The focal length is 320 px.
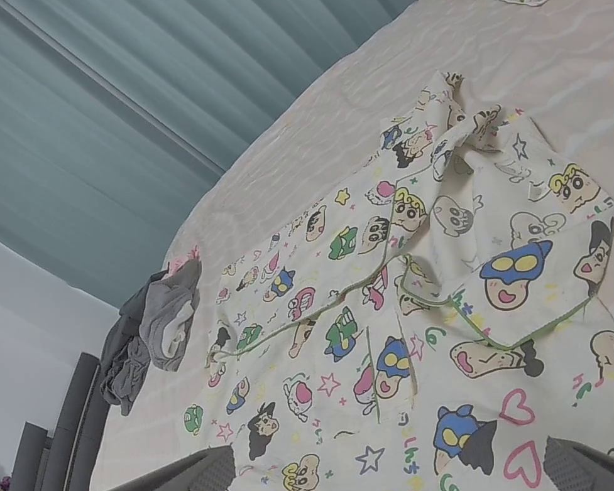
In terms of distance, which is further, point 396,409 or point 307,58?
point 307,58

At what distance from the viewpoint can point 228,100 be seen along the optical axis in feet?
5.324

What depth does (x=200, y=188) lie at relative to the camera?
6.323ft

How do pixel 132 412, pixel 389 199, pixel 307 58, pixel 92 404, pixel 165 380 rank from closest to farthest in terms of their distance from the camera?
pixel 389 199 → pixel 165 380 → pixel 132 412 → pixel 307 58 → pixel 92 404

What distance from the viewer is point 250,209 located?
0.856 metres

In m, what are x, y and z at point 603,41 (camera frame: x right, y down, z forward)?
(0.326, -0.261, 0.252)

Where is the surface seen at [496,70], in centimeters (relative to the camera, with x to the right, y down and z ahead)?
(24.6, -25.1, 37.3)

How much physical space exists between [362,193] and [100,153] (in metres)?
1.921

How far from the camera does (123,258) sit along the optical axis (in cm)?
228.7

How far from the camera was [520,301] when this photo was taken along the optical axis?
174 millimetres

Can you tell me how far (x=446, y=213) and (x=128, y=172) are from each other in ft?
6.620

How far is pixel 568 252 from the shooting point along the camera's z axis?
0.537 ft

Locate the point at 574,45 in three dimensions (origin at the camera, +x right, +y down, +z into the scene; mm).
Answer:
(311, -265, 286)

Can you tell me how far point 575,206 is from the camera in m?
0.183

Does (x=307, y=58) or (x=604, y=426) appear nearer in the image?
(x=604, y=426)

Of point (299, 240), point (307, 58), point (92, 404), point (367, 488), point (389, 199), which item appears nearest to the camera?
point (367, 488)

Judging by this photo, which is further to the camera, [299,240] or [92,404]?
[92,404]

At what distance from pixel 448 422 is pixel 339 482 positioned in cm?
11.5

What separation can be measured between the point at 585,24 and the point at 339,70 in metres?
0.918

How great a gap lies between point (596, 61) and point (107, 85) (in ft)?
6.425

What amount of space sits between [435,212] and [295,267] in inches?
8.76

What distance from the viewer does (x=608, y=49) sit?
0.785 ft

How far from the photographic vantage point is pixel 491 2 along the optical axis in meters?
0.547
